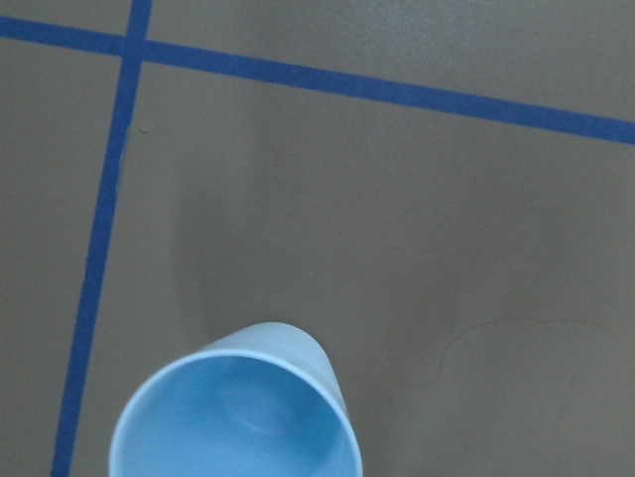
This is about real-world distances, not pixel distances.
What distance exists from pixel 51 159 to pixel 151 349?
0.343 feet

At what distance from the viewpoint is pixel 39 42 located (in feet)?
0.72

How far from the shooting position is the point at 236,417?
215 millimetres

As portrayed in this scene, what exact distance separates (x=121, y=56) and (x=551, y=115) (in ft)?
0.67

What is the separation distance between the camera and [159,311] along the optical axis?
0.22 m

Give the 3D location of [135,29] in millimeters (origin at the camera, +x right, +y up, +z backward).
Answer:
(-87, 99, -218)

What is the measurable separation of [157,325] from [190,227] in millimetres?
51

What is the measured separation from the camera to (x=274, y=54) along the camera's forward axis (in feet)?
0.71

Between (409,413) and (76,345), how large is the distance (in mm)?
166

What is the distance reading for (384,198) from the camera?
0.22 m

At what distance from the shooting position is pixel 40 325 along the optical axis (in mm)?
226

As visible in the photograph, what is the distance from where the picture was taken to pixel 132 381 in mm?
225

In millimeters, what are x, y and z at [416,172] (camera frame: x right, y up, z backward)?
(46, 30, -215)

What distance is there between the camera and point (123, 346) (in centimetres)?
22.5

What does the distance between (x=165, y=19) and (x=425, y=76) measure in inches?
4.95

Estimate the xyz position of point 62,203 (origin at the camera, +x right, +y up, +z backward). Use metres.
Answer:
(-0.125, 0.016, -0.223)

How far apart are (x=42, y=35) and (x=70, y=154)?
0.193ft

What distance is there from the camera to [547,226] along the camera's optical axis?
0.21 m
